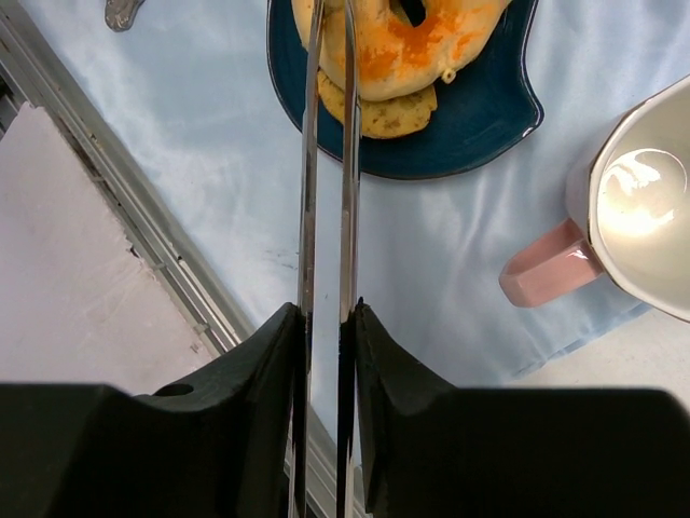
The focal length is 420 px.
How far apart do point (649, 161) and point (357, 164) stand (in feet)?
0.51

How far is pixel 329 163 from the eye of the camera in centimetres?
28.3

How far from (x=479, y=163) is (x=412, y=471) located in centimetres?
20.2

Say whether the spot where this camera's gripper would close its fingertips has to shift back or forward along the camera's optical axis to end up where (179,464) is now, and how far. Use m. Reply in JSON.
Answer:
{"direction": "back", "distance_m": 0.097}

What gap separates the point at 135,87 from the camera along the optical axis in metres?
0.32

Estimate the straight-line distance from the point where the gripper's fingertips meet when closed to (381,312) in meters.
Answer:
0.14

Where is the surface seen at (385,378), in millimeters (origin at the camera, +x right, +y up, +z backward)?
(8, -22, -82)

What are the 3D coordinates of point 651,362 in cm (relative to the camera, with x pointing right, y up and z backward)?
(17.7, -5.6, -24.1)

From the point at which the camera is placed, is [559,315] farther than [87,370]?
No

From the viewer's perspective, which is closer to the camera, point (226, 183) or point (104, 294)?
point (226, 183)

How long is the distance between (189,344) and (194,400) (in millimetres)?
316

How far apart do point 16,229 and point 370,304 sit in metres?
0.36

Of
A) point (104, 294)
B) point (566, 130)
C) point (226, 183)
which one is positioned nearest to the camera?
point (566, 130)

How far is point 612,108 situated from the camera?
8.75 inches

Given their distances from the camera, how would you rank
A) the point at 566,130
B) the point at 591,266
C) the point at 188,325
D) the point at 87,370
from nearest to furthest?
the point at 591,266 → the point at 566,130 → the point at 188,325 → the point at 87,370

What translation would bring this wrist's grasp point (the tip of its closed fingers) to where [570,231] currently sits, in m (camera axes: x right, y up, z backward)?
(0.113, 0.033, -0.050)

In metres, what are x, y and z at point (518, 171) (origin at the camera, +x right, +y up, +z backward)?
(0.100, 0.055, -0.244)

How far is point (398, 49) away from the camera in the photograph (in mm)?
189

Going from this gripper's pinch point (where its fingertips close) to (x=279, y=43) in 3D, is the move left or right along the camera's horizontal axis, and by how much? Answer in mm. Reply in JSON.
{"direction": "left", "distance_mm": 33}

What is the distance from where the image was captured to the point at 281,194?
29.9 centimetres

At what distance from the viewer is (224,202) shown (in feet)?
1.03

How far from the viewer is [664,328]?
0.23 metres

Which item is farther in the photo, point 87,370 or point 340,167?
point 87,370

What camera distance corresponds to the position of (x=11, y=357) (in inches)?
17.70

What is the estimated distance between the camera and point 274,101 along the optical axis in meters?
0.29

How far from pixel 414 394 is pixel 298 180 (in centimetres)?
23.9

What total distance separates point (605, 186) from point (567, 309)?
0.07m
